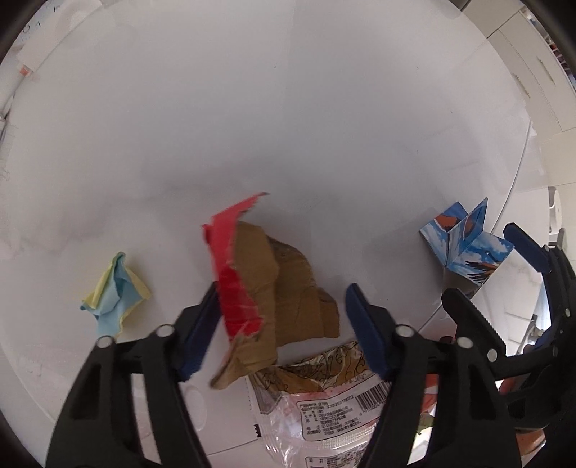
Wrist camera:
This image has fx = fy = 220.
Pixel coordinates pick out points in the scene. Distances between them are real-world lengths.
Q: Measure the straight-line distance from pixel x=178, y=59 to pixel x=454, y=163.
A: About 197 mm apart.
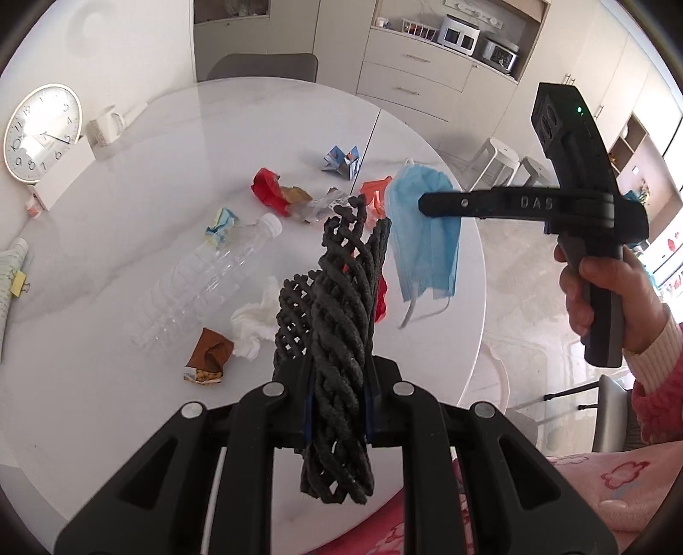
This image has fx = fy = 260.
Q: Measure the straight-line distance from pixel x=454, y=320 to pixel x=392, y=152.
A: About 380 mm apart.
